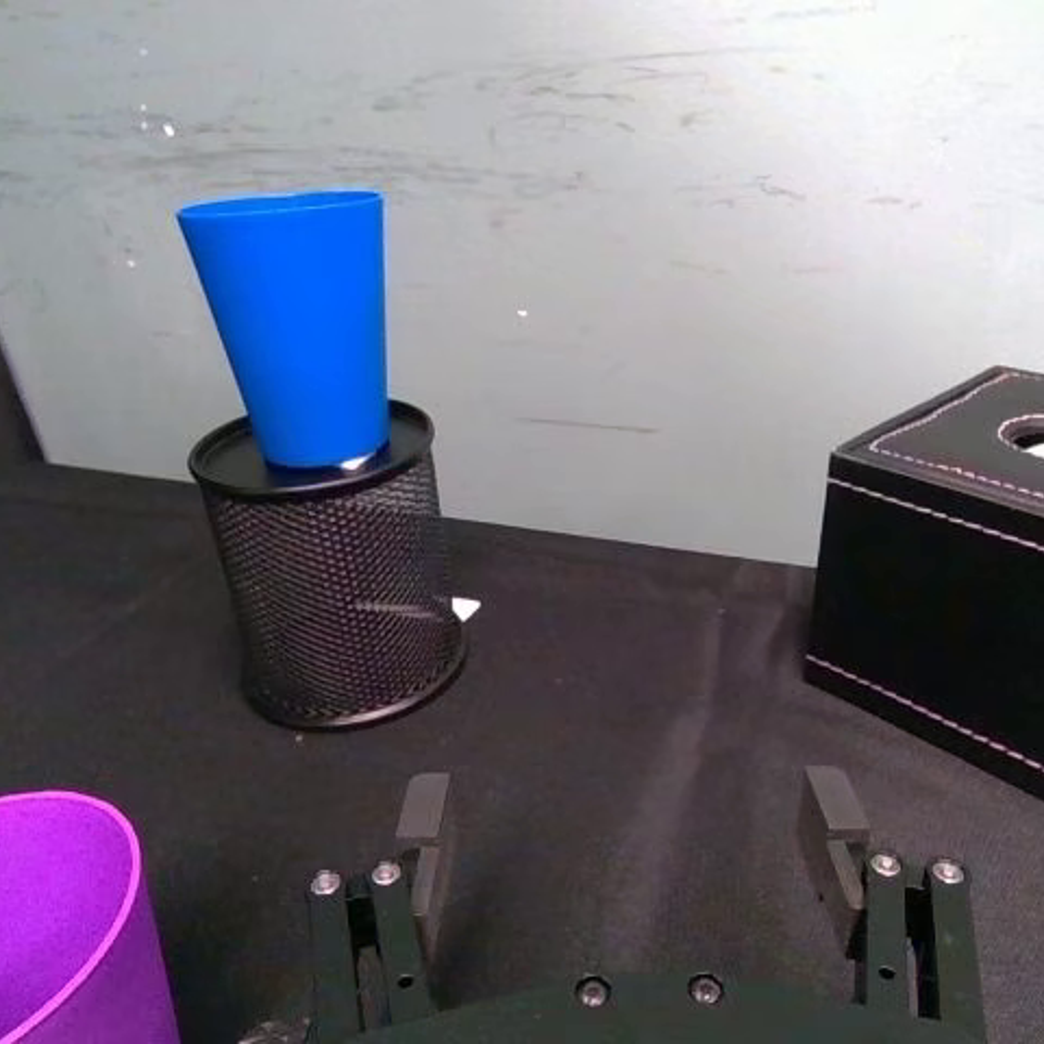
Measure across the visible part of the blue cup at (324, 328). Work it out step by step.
True size ~ 5.0 cm
Edge pixels: (221, 336), (384, 324)
Size in pixels = sqrt((384 - 221)**2 + (336 - 324)**2) = 163 px
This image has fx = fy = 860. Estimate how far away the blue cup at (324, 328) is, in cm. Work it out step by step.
Depth = focal length * true size / size in pixels = 860 * 5.0 / 163 = 26.4 cm
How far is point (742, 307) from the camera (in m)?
0.621
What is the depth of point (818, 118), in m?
0.547
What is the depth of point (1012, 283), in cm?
54.9
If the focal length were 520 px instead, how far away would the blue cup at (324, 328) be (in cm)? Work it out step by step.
Depth = focal length * true size / size in pixels = 520 * 5.0 / 163 = 16.0 cm
